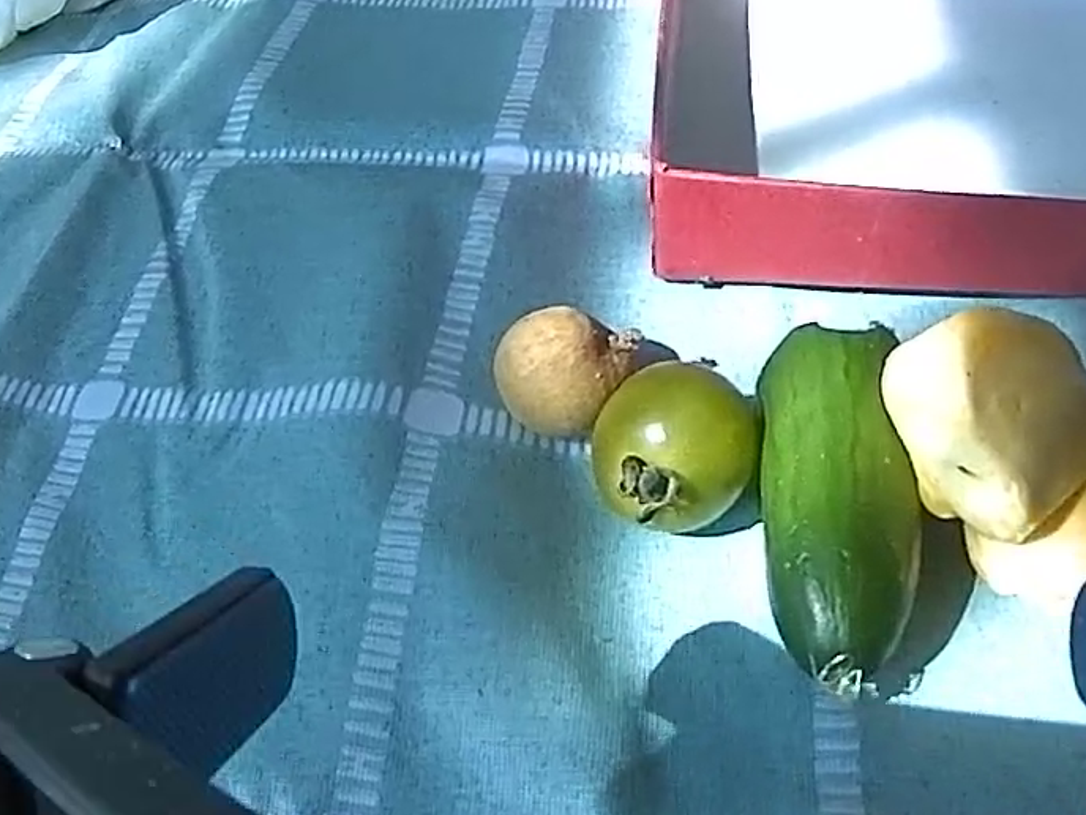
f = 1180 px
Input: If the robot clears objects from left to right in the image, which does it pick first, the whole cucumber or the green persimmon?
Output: The green persimmon.
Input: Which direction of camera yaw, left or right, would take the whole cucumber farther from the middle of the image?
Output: Left.
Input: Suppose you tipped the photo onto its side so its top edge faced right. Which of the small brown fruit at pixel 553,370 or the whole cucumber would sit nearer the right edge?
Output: The small brown fruit.
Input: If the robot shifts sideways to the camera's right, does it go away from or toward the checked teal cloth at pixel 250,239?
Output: Away from.
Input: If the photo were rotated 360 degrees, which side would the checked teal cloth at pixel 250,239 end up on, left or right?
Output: Left.
